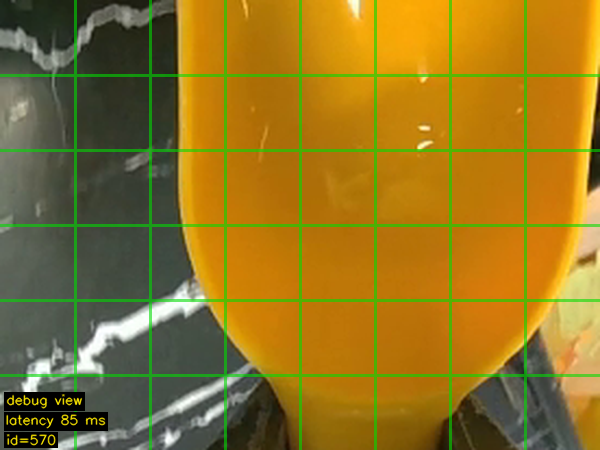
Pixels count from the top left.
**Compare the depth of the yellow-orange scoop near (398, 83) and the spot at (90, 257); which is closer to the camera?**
the yellow-orange scoop near (398, 83)

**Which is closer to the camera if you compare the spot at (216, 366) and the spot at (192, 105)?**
the spot at (192, 105)

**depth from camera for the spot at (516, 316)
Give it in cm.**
approximately 11.3 cm

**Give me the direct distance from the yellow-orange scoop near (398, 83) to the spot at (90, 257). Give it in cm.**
approximately 10.3 cm

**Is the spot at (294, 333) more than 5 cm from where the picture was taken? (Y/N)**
Y

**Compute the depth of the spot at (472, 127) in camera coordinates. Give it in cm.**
approximately 11.3 cm

